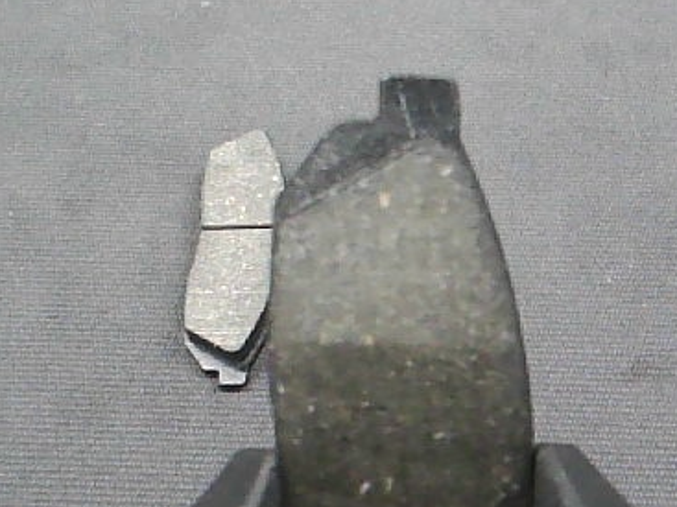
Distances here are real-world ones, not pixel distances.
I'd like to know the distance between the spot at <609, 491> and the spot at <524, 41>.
about 33.7 centimeters
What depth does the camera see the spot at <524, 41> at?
about 41.1 centimeters
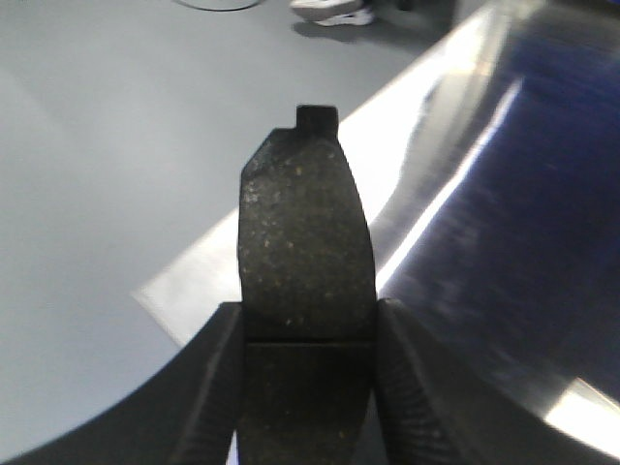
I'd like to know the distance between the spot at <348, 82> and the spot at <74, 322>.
about 112.5 centimeters
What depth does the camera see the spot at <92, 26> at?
about 188.1 centimeters
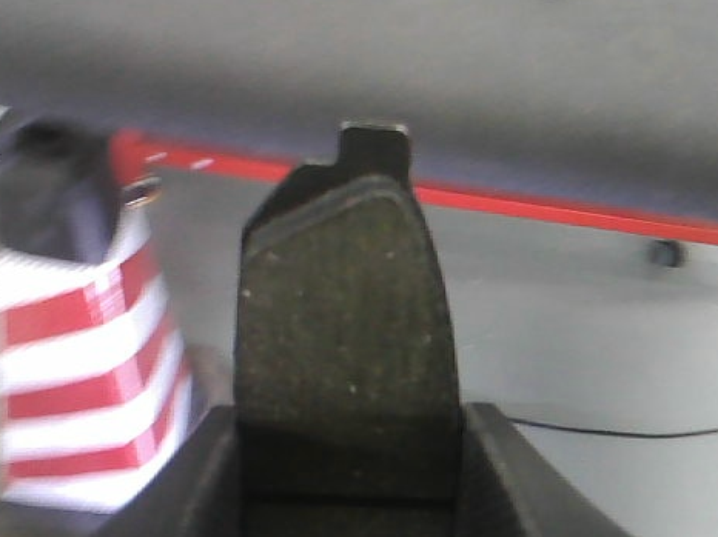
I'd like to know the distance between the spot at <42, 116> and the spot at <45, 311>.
about 29.4 centimeters
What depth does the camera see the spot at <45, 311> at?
about 77.2 centimeters
